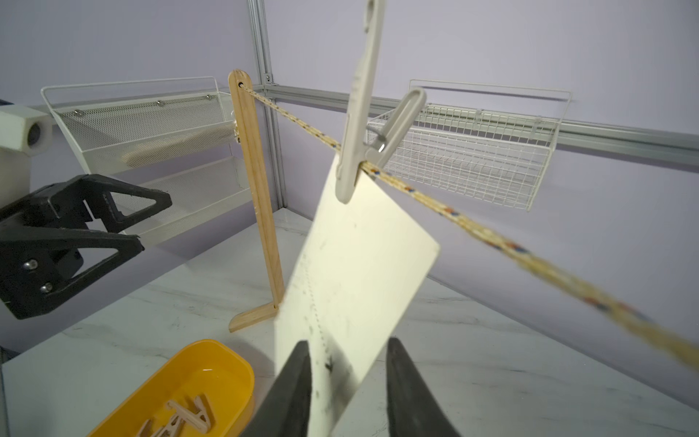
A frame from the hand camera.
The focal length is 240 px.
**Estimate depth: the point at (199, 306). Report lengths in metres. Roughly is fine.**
0.58 metres.

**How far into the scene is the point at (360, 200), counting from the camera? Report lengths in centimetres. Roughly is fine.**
12 centimetres.

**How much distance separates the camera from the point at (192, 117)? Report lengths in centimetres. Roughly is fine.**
62 centimetres.

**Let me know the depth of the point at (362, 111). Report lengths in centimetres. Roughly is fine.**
10 centimetres.

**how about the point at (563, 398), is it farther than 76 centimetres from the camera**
No.

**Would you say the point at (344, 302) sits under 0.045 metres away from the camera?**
No.

